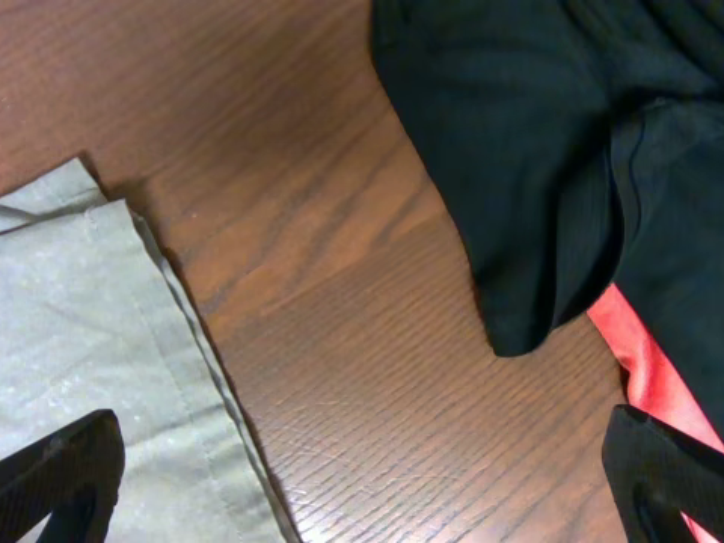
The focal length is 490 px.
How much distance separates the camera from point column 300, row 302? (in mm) 244 mm
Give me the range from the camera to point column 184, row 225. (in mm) 241 mm
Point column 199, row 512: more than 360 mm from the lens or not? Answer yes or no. no
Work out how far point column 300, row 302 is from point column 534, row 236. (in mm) 122 mm
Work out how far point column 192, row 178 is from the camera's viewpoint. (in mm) 243 mm
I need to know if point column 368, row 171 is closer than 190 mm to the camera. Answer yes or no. no
